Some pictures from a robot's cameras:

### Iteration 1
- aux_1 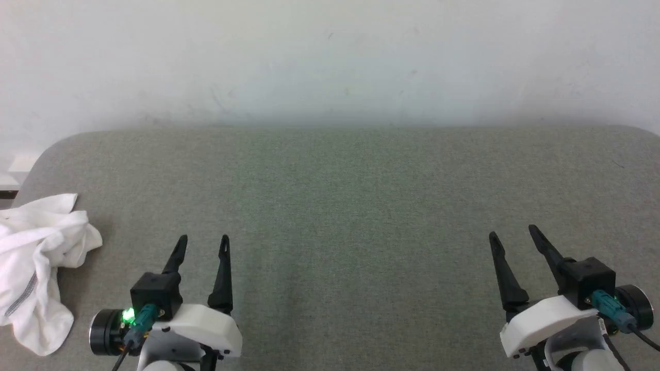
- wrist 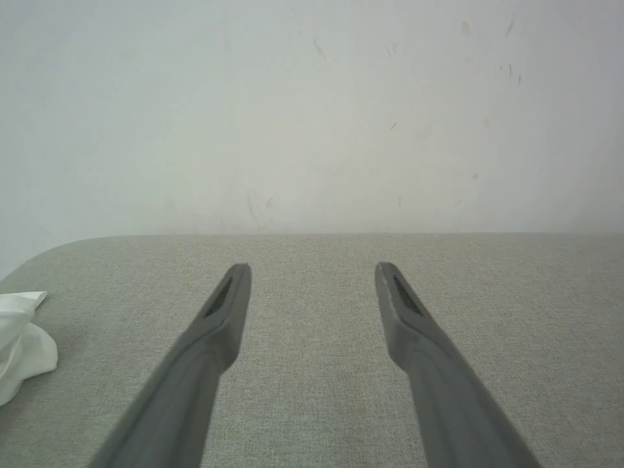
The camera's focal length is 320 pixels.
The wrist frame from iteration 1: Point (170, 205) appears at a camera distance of 0.568 m.

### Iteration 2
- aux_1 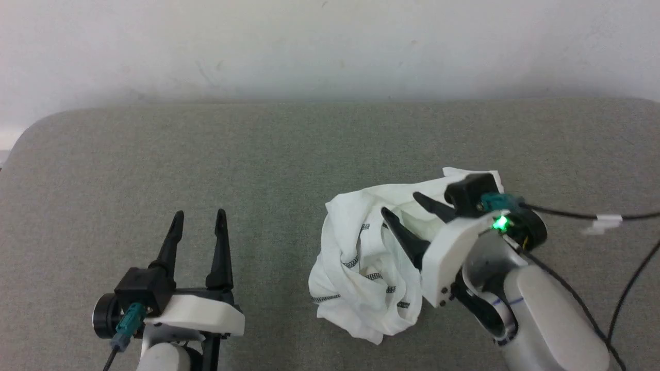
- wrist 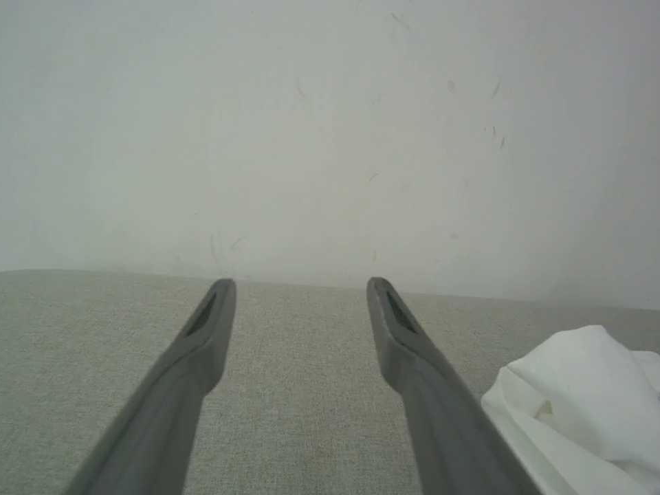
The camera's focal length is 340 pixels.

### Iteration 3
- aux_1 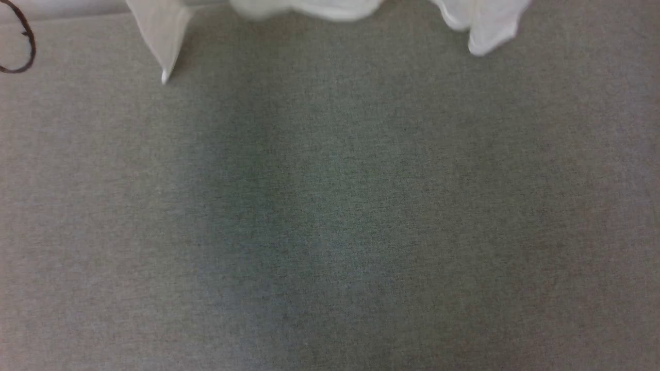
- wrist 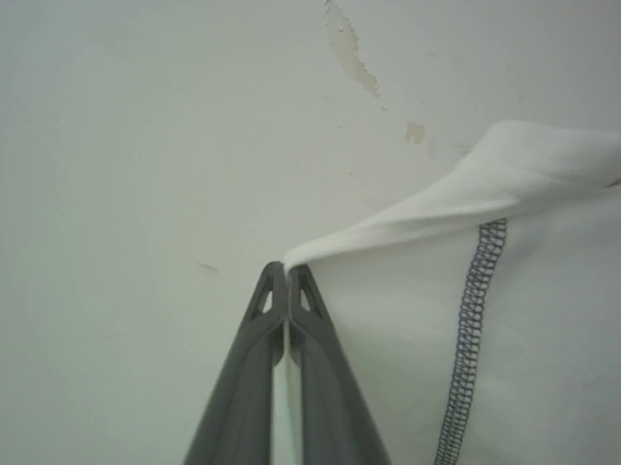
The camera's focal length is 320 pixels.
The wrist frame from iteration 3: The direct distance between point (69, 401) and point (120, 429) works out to 0.039 m.
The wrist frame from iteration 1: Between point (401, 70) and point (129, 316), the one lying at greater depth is point (401, 70).
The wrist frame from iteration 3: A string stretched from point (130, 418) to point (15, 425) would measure 0.081 m.
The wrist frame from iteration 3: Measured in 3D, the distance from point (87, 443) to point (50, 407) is 0.036 m.
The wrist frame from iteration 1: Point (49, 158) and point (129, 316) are 0.383 m apart.
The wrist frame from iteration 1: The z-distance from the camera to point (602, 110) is 0.472 m.
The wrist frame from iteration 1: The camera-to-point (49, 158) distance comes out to 0.515 m.
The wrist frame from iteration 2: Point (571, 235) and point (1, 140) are 0.886 m apart.
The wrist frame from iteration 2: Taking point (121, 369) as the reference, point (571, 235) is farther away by 0.329 m.
